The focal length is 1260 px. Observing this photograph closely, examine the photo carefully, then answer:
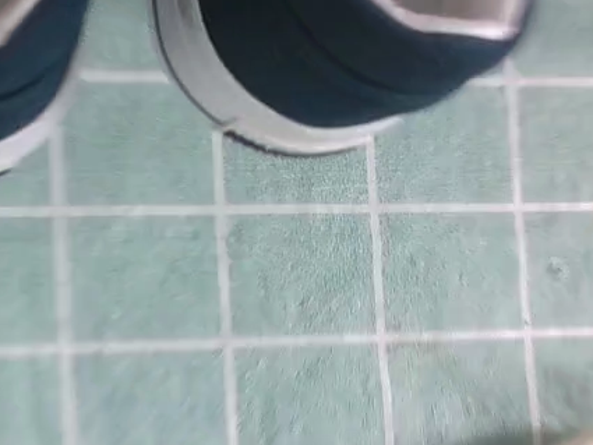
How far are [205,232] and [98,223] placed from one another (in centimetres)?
3.2

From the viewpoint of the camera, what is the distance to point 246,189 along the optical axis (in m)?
0.37

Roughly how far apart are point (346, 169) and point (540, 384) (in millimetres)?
89

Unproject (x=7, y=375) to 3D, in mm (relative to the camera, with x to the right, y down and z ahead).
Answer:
(-81, 43, 348)

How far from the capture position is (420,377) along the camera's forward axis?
0.38 metres

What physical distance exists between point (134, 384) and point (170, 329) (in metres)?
0.02

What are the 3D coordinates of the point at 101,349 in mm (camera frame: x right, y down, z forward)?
(-56, 36, 356)

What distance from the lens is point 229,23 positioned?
0.25m

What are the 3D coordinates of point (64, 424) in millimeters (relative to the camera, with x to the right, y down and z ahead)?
(-65, 57, 351)

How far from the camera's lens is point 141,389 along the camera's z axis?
1.177ft

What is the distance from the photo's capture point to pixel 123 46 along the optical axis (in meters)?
0.37

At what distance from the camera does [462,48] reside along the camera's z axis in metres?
0.22

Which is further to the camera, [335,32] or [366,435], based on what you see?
[366,435]

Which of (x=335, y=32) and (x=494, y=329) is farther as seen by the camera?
(x=494, y=329)

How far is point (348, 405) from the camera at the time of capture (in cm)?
37.5

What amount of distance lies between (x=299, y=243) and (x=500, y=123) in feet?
0.25

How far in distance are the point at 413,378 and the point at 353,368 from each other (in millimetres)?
19

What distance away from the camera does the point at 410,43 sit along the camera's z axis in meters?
0.22

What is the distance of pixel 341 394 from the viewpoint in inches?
14.77

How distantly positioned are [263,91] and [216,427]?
0.463 feet
